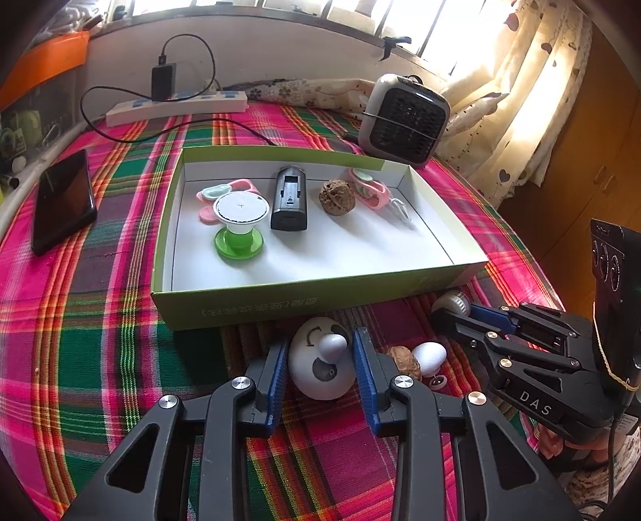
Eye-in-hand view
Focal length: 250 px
### What depth would a depth sensor at the camera report for the white egg toy located at column 320, row 366?
10.6 cm.

### I want to know how far the white-and-green spool located at column 239, row 224 is from the camera.
12.9 cm.

### So how far away from us is the walnut located at column 337, row 196 in this picture?
19.3 cm.

### Tell me the distance between the camera and the shallow green box located at column 256, row 309.
11.8 cm.

### Determine whether the white power strip located at column 176, row 106 or the spot at pixel column 306, row 267 is closer to the camera.
The spot at pixel column 306, row 267.

### Let me know the depth of the spot at pixel column 398, row 327.
15.7 cm.

